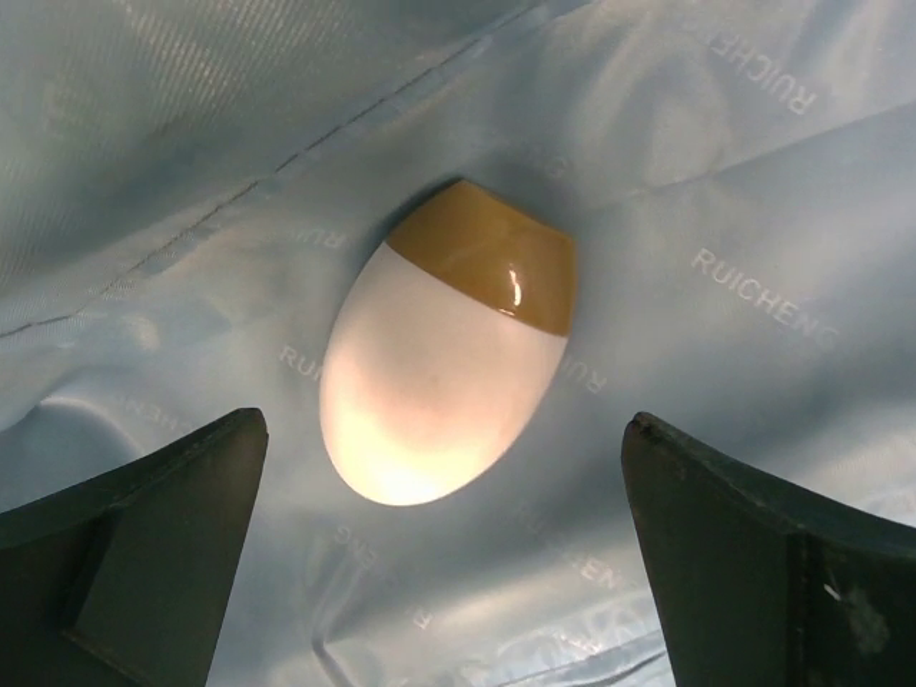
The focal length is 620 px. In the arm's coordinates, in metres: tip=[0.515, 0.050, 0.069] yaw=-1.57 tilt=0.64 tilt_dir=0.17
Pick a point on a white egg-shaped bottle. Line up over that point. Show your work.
White egg-shaped bottle: at (451, 328)
Where the gripper would land: (450, 396)
Error right in the image: about 0.000 m
Error up in the image: about 0.020 m
Image right, in the arm's axes = (cos(yaw), sin(yaw)) = (cos(-1.57), sin(-1.57)) = (0.001, -1.000)
Image up, in the arm's axes = (-sin(yaw), cos(yaw)) = (1.000, 0.001)
Move = error right * image right + error up * image up = 0.000 * (0.001, -1.000) + 0.020 * (1.000, 0.001) = (0.020, 0.000) m
New position = tip + move = (0.515, 0.050) + (0.020, 0.000) = (0.535, 0.050) m
Distance to move = sqrt(0.020^2 + 0.000^2) = 0.02000 m
Lined up before the move (within 0.02 m)? 0.02000 >= 0.02, so no
